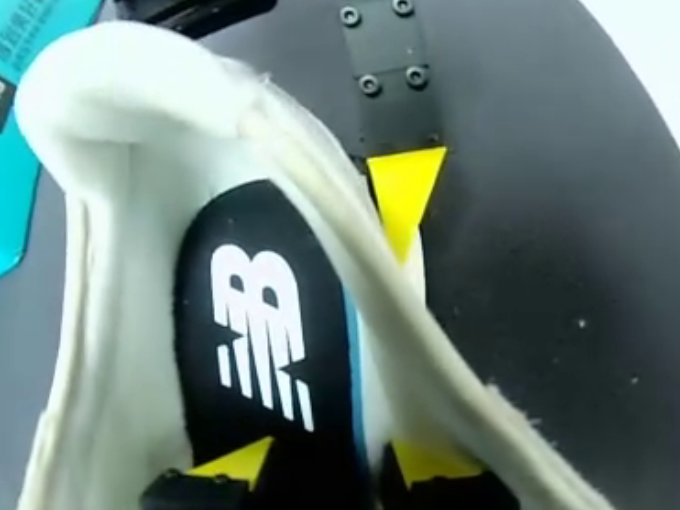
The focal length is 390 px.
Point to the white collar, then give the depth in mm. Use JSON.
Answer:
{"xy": [129, 239], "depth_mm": 94}

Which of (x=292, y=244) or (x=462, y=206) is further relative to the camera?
(x=462, y=206)

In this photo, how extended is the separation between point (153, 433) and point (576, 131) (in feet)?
0.637

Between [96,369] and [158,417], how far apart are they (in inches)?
1.13

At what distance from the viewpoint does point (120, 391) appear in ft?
0.286

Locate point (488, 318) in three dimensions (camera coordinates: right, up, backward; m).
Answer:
(0.053, -0.021, -0.129)

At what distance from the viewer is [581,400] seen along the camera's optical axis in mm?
111

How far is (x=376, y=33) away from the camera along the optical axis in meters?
0.091

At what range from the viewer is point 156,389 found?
10.0 centimetres

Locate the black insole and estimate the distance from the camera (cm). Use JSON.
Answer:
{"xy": [264, 347], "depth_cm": 10.8}

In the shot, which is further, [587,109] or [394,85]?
[587,109]

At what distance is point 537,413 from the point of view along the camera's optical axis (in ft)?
0.375

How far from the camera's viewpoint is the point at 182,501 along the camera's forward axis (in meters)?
0.068

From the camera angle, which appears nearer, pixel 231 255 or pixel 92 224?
pixel 92 224

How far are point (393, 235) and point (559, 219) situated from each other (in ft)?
0.245

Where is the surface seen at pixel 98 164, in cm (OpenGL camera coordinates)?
(-5.5, 2.3, -7.5)

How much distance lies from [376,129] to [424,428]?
0.077 meters

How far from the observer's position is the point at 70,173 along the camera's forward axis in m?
0.070

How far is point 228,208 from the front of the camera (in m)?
0.115
